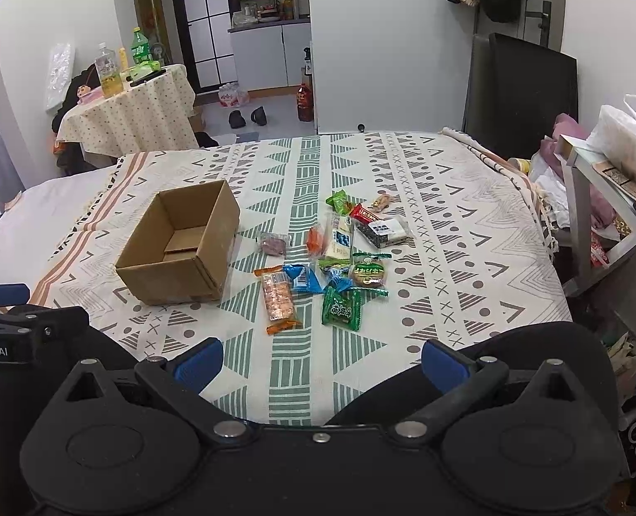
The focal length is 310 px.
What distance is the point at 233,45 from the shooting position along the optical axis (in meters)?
2.314

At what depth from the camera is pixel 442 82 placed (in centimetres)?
150.0

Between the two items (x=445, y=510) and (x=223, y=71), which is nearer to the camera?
(x=445, y=510)

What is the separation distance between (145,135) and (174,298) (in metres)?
0.873

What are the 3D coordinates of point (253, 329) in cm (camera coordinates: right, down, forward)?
(-9.2, 10.1, 42.4)

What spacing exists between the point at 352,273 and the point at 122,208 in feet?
2.162

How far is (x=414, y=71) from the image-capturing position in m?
1.470

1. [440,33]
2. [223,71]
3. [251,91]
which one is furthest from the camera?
[223,71]

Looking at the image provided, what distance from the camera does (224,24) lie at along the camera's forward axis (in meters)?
2.499

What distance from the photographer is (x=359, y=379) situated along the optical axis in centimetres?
36.0

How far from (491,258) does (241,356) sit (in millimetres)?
432

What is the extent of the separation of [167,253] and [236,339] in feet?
0.815

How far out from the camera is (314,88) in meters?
1.624

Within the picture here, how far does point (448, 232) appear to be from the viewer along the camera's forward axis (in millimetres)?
530

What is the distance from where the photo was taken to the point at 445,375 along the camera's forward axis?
101 mm

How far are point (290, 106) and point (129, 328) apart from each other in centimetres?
239.8

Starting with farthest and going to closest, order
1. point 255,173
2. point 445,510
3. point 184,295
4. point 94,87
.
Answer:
point 94,87
point 255,173
point 184,295
point 445,510

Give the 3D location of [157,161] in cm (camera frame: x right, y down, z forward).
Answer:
(-52.3, -31.7, 87.6)

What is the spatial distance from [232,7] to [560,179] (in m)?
3.367

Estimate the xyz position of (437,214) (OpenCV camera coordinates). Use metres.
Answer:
(0.235, -0.086, 0.572)

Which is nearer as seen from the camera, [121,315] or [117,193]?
[121,315]

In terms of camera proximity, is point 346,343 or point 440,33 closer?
point 346,343

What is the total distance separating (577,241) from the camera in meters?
0.474
